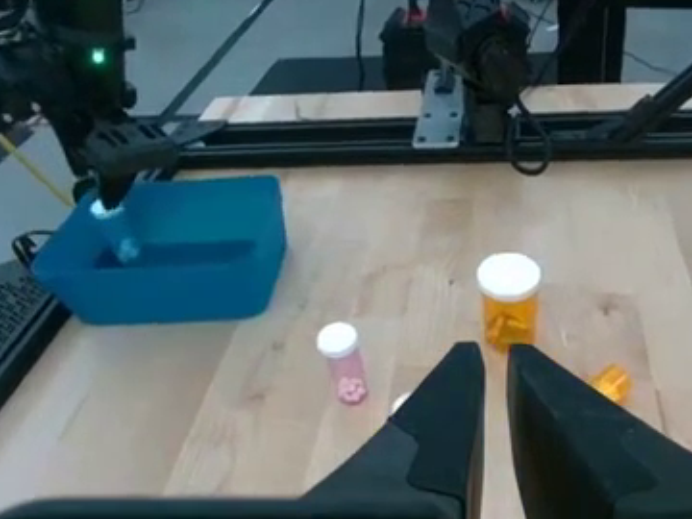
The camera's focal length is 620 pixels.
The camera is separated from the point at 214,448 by 0.45 m.
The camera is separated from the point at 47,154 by 2.73 m.
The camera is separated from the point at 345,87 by 2.74 m.
